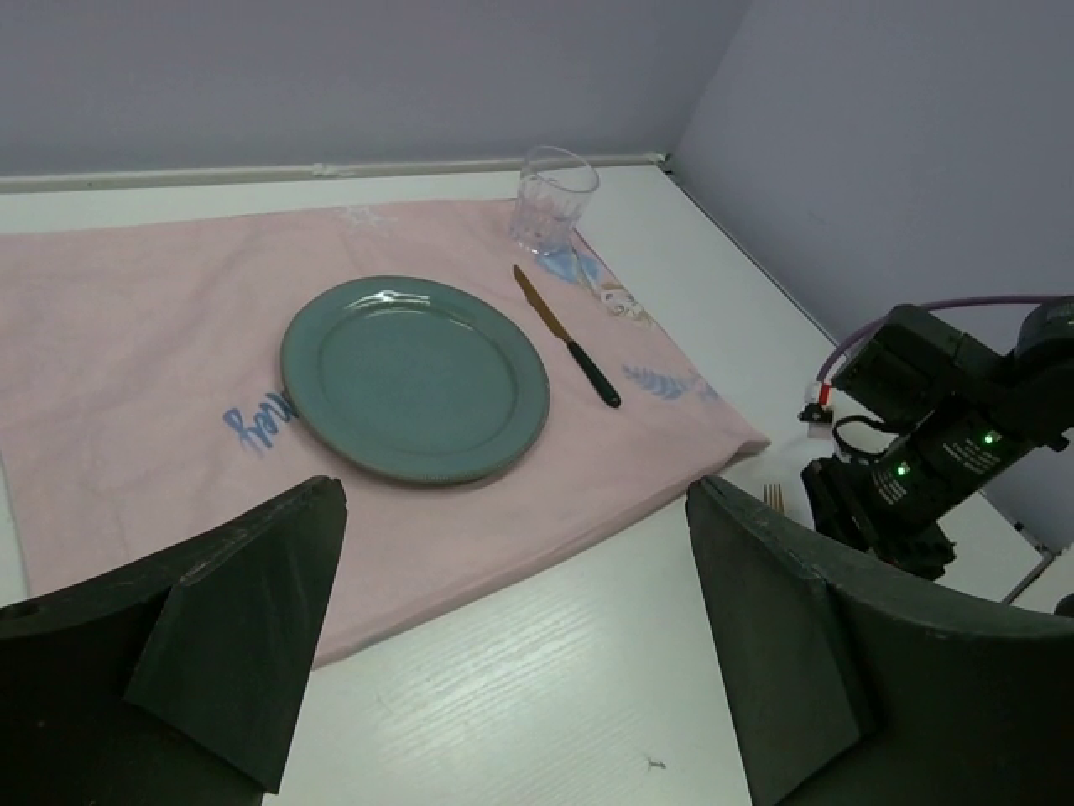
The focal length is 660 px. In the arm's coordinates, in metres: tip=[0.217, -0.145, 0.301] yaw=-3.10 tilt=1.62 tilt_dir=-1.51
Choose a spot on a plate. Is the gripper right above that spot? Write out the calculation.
Plate: pixel (408, 373)
Going straight down, the gripper lands at: (365, 783)
Error right in the picture ≈ -0.018 m (as if seen from straight overhead; perspective puts the point's pixel right of the landing spot)
Error up in the picture ≈ 0.299 m
Picture right, in the arm's axes = (cos(yaw), sin(yaw)) = (cos(-3.10), sin(-3.10)) = (-0.999, -0.042)
Picture up, in the arm's axes = (-sin(yaw), cos(yaw)) = (0.042, -0.999)
Move = error right · picture right + error up · picture up = -0.018 · (-0.999, -0.042) + 0.299 · (0.042, -0.999) = (0.031, -0.298) m
New position = tip + move = (0.217, -0.145) + (0.031, -0.298) = (0.248, -0.443) m
Distance to move = √(0.031² + (-0.298)²) = 0.300 m
Lined up (within 0.02 m)? 0.300 ≥ 0.02, so no
